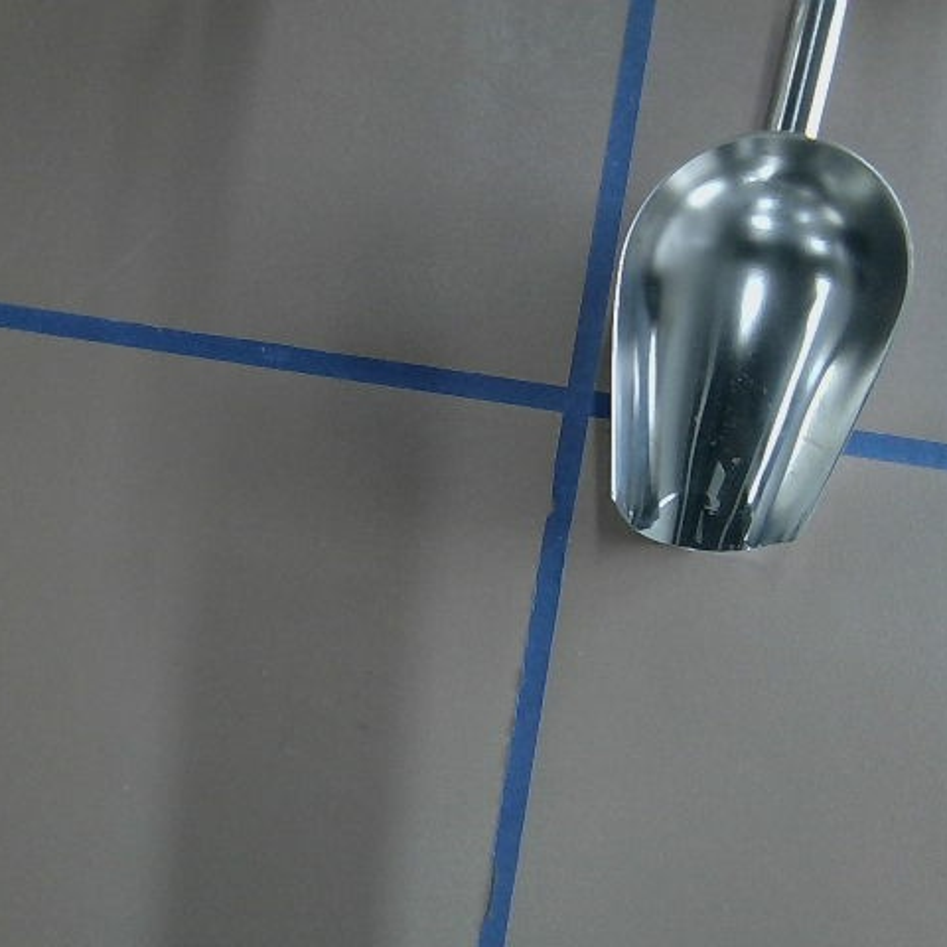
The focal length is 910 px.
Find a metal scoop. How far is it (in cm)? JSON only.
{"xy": [756, 354], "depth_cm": 32.3}
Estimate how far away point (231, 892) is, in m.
0.358
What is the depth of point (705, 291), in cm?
32.4
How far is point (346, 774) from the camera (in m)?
0.357
